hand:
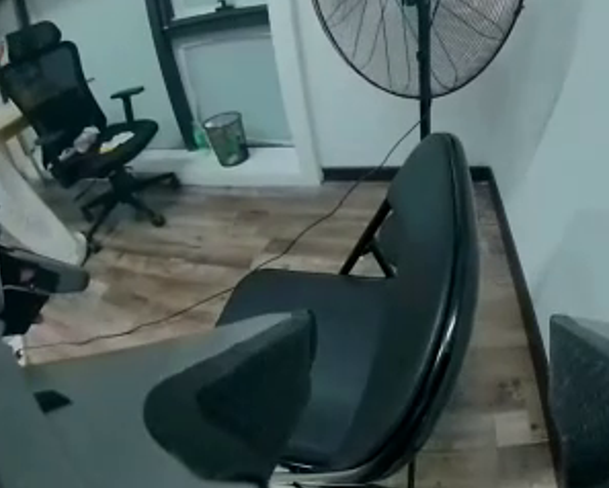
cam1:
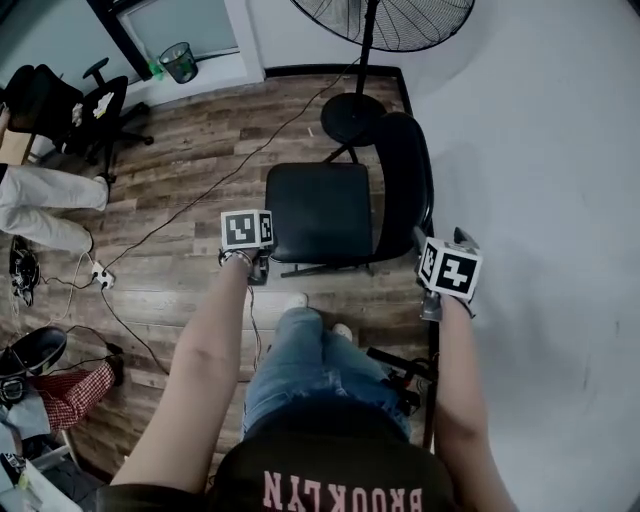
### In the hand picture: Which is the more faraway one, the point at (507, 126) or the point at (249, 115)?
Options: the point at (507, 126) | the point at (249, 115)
the point at (249, 115)

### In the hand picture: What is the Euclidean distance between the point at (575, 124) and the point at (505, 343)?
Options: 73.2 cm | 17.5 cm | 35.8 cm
73.2 cm

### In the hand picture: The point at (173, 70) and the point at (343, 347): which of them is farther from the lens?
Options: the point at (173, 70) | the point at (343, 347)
the point at (173, 70)

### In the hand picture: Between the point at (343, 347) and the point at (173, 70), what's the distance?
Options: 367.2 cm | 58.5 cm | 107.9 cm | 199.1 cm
199.1 cm

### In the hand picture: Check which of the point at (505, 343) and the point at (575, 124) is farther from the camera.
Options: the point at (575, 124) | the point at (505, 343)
the point at (505, 343)

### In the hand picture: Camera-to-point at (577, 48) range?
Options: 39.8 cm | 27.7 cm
39.8 cm

